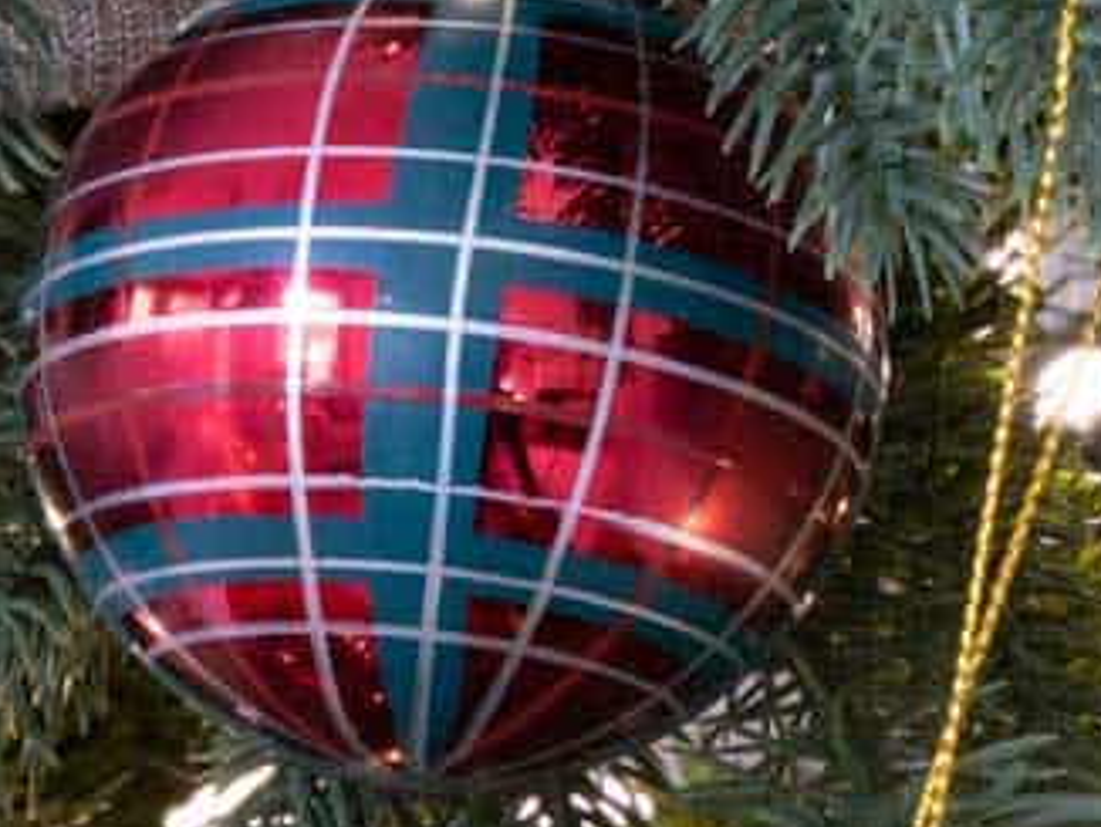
### check: width of the glossy red ball at pixel <444, 369> < 30 millimeters? True or false?
False.

### Tell me the distance from the viewpoint to the ornament hanging loop at pixel <981, 575>. A rough figure will do.
~405 millimeters.

### Guess how far the glossy red ball at pixel <444, 369> is from the lens. A rough figure will do.
~405 millimeters.

